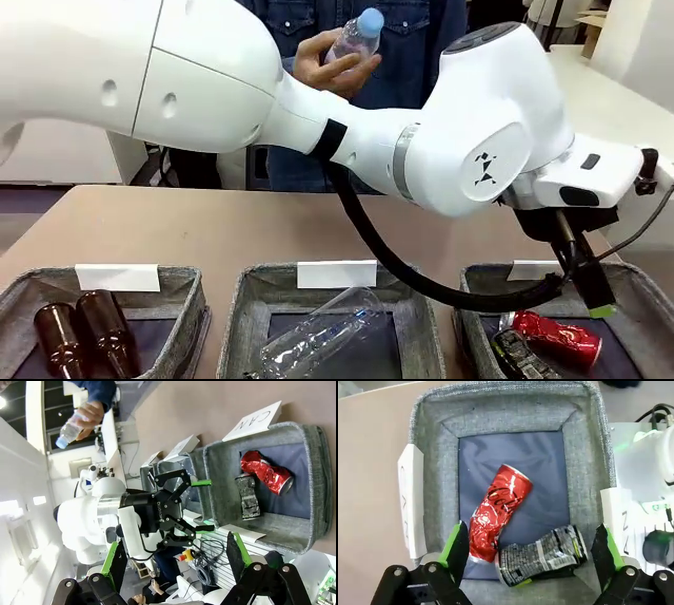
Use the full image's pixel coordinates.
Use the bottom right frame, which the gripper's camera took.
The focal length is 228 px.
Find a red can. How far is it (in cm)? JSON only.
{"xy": [496, 519], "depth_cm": 27.8}
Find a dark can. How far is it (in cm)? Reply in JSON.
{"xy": [543, 554], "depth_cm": 26.1}
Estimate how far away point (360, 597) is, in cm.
30.4
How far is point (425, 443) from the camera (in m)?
0.274
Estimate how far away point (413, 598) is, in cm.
9.4
